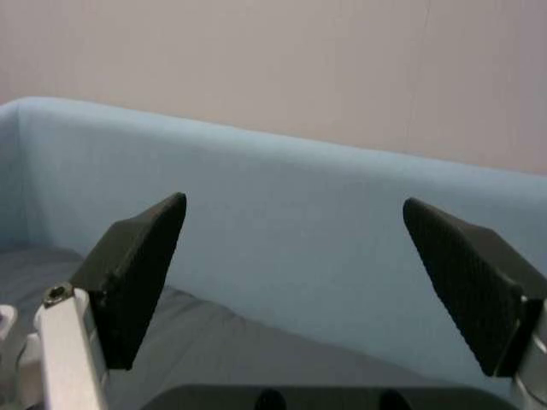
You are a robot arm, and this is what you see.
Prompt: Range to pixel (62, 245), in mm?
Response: Approx. 919mm.

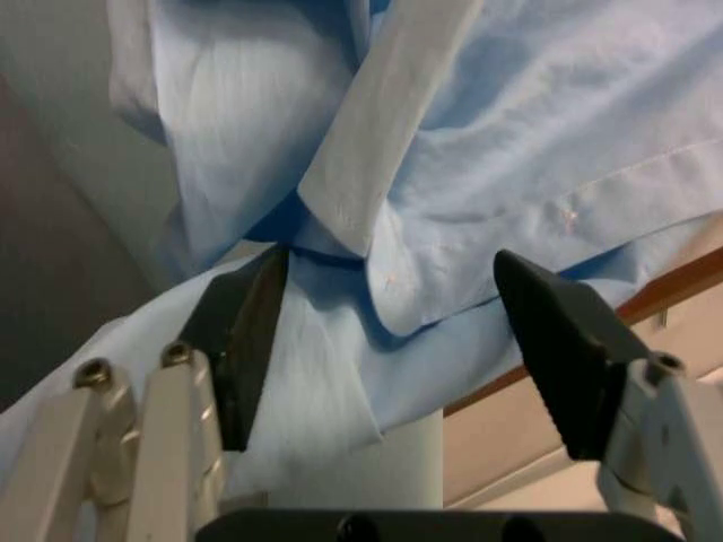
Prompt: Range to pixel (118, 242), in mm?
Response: Approx. 470mm.

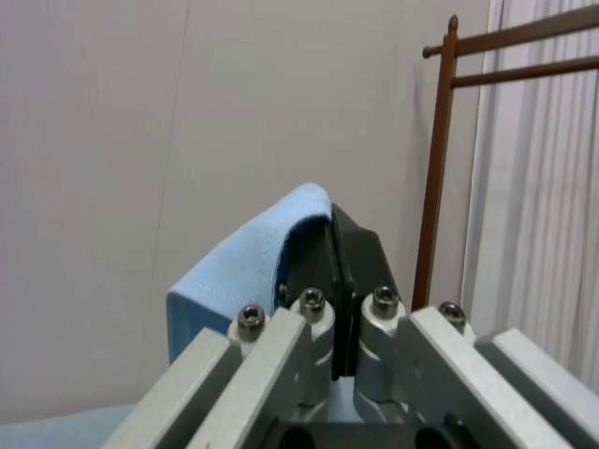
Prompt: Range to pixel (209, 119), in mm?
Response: Approx. 575mm.

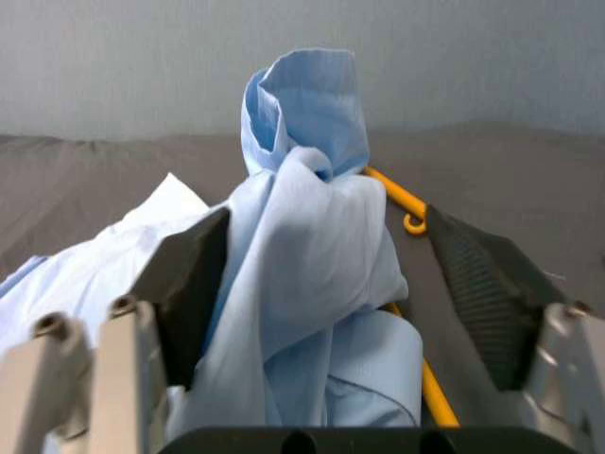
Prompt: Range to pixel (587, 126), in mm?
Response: Approx. 379mm.

